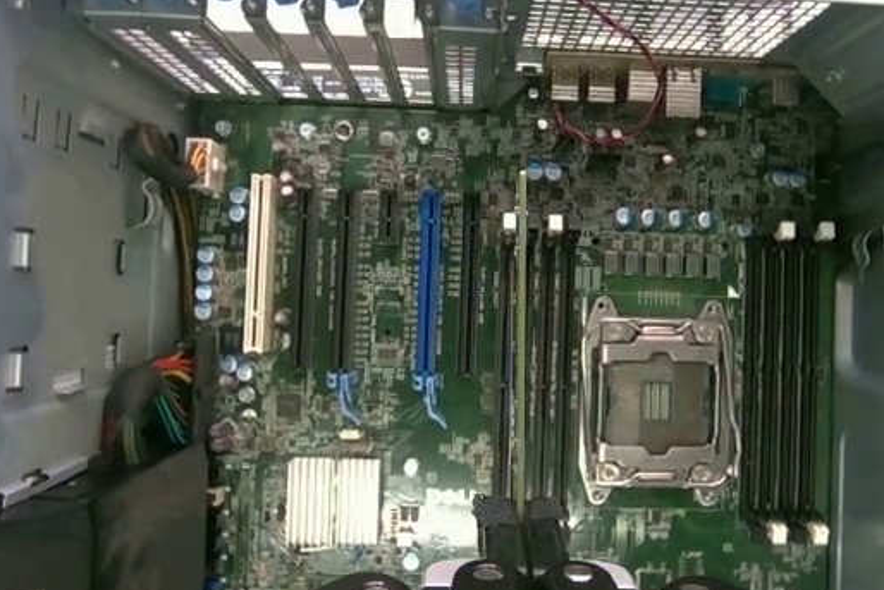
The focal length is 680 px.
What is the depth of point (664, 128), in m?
0.345
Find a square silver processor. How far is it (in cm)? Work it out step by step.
Pixel: (656, 422)
Edge pixels: (659, 319), (659, 485)
Size in the image = 485 − 319 = 166 px
Actual size ≈ 8.2 cm
Distance from the camera = focal length × actual size ÷ size in the image = 680 × 8.2 ÷ 166 = 33.6 cm
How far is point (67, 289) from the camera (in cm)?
24.2
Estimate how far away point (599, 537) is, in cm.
33.6
